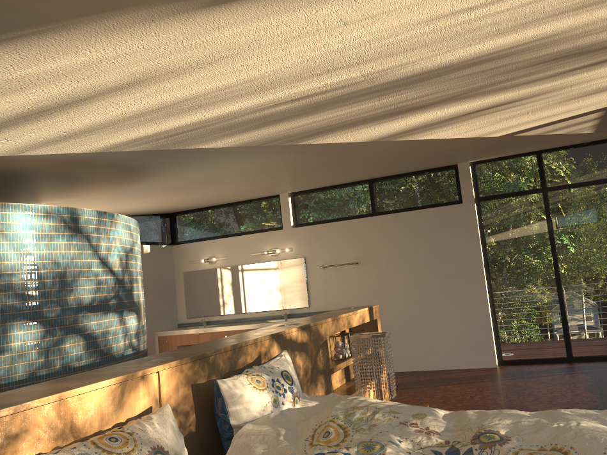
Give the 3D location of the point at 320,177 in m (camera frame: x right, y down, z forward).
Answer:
(0.19, -0.54, 6.12)

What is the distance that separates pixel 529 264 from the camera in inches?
258

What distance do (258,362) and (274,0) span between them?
68.2 inches

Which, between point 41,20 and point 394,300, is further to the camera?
point 394,300

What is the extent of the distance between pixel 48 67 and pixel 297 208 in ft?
19.4

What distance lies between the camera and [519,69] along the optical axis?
3.06 m

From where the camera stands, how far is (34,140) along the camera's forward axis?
2491 mm

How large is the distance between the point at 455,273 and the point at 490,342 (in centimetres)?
89

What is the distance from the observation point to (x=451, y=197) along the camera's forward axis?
695cm

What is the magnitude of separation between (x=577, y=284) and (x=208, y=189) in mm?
4259

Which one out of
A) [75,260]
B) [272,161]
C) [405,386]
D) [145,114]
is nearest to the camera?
[145,114]

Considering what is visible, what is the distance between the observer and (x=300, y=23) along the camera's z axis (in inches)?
80.0

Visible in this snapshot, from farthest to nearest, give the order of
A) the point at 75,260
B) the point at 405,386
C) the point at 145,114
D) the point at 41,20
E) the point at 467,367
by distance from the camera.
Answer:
the point at 467,367 → the point at 405,386 → the point at 75,260 → the point at 145,114 → the point at 41,20

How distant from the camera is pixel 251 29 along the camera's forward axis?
1992mm

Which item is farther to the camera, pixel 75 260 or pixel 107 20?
pixel 75 260

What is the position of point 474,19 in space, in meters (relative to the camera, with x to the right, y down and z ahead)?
(0.72, -0.87, 2.32)

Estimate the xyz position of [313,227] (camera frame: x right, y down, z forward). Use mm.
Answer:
(140, 3, 7604)

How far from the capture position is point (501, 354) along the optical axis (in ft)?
21.8

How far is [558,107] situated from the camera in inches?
159

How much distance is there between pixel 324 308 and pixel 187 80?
5.52m

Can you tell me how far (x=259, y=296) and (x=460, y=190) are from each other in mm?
3067

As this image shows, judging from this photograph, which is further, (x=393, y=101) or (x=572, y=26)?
(x=393, y=101)

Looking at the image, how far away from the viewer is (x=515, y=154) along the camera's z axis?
262 inches
